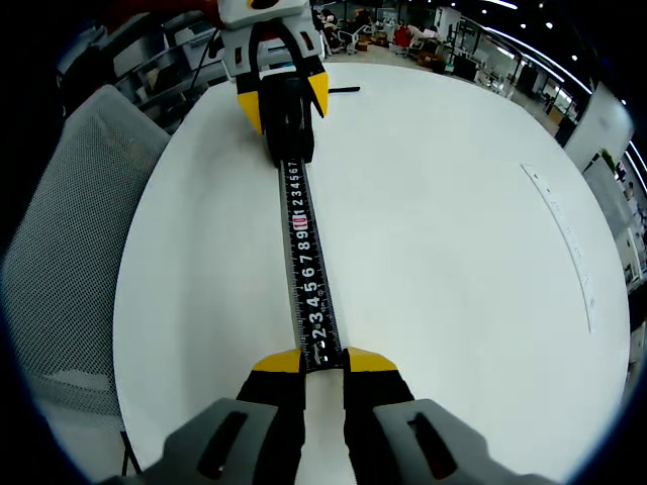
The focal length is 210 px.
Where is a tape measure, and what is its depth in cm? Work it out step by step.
Position in the image: (313, 312)
Endpoints: (287, 269), (323, 261)
Size in the image = √((323 − 287)² + (269 − 261)²) = 37 px
True size ≈ 2.4 cm
Distance = focal length × true size / size in the image = 210 × 2.4 / 37 = 13.6 cm
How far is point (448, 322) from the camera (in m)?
0.130
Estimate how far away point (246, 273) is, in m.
0.150
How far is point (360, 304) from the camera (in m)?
0.139
